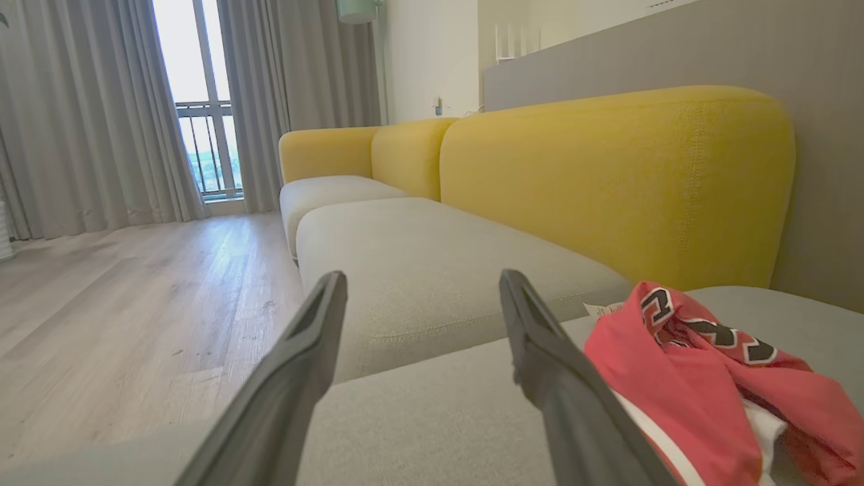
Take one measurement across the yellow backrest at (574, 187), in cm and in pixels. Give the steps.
Actual span ≈ 109.0 cm
Opposite edges: (441, 187), (790, 187)
Span in pixels = 790 - 441 = 349 px
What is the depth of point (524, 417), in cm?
32.3
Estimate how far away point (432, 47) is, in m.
2.267
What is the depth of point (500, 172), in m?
1.205
